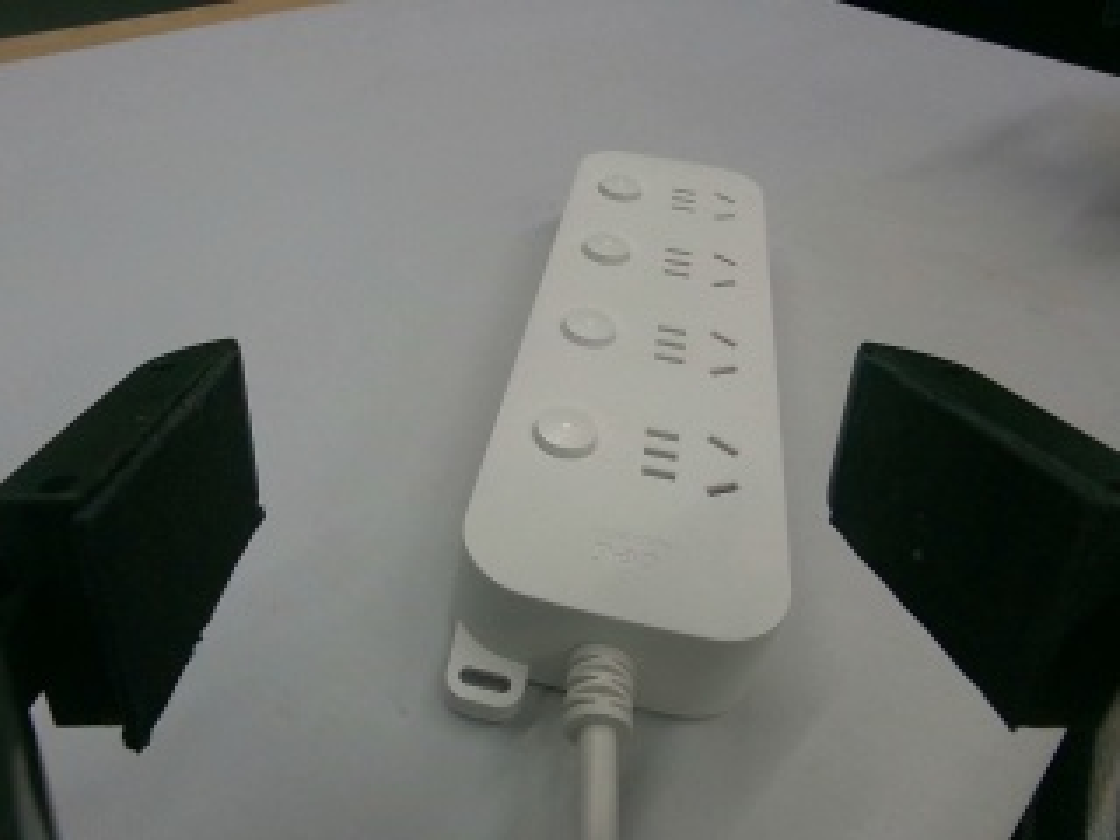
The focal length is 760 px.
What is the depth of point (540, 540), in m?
0.155
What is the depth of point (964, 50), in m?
0.511
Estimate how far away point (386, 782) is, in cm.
14.7
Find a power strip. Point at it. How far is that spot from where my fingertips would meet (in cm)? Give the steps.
Where the fingertips would meet: at (558, 434), depth ≈ 11.2 cm
Power strip: at (628, 523), depth ≈ 15.9 cm
Ahead = object depth - fingertip depth = 15.9 - 11.2 = 4.7 cm
Right of the fingertips ≈ 1.9 cm
Down from the fingertips ≈ 2.0 cm
Straight-line distance = √(ahead² + right² + down²) = √(4.7² + 1.9² + 2.0²) = 5.4 cm
